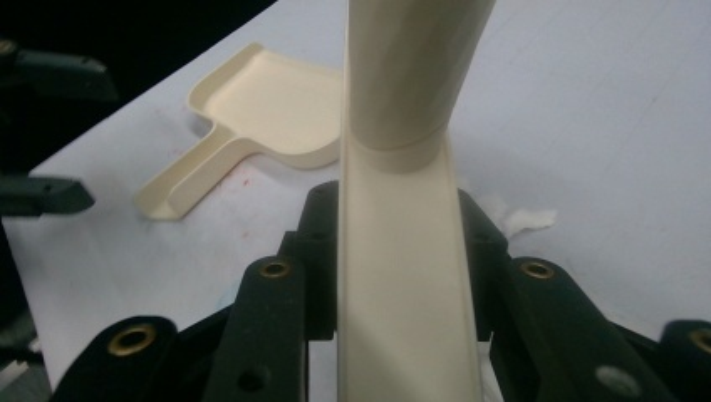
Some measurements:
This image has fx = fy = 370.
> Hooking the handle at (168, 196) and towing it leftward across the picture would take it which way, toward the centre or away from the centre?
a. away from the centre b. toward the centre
a
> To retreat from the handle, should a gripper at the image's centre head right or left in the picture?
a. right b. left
a
